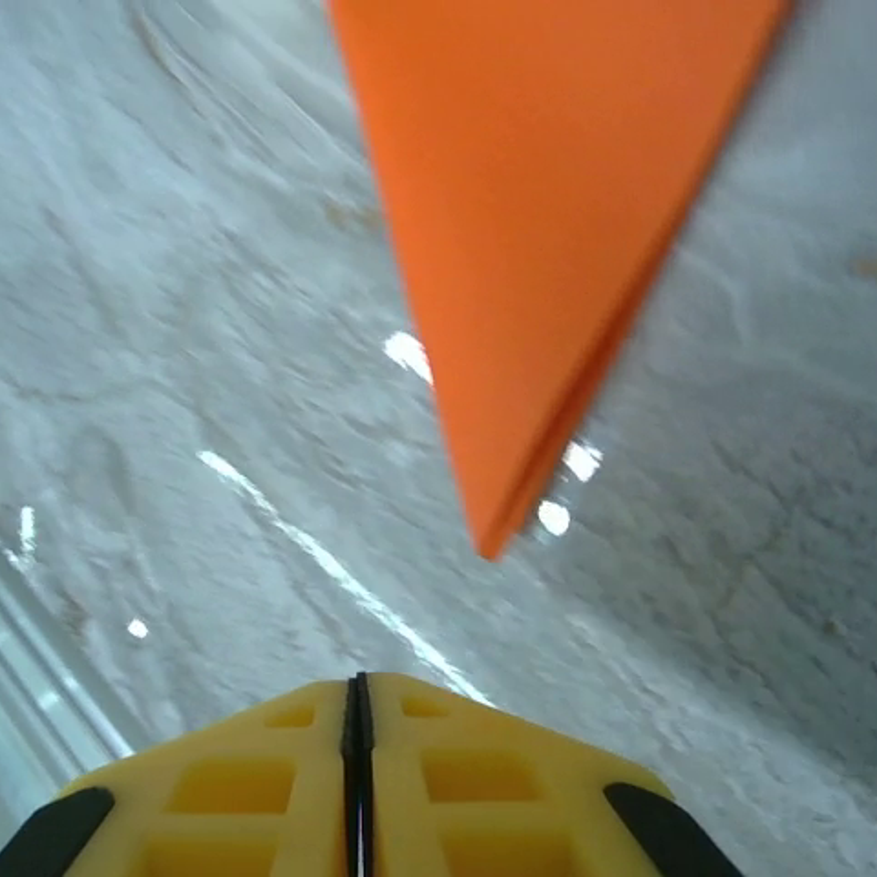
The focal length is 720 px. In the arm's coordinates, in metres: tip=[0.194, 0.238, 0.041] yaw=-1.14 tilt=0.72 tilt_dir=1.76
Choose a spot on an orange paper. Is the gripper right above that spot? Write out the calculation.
Orange paper: at (545, 132)
Going straight down, the gripper lands at: (490, 606)
Error right in the picture ≈ 0.007 m
Error up in the picture ≈ 0.071 m
Picture right, in the arm's axes = (cos(yaw), sin(yaw)) = (cos(-1.14), sin(-1.14)) = (0.418, -0.909)
Picture up, in the arm's axes = (-sin(yaw), cos(yaw)) = (0.909, 0.418)
Move = error right * picture right + error up * picture up = 0.007 * (0.418, -0.909) + 0.071 * (0.909, 0.418) = (0.067, 0.023) m
Target = tip + move = (0.194, 0.238) + (0.067, 0.023) = (0.261, 0.261) m
Length of the move = sqrt(0.067^2 + 0.023^2) = 0.071 m
Lined up (within 0.02 m)? 0.071 >= 0.02, so no
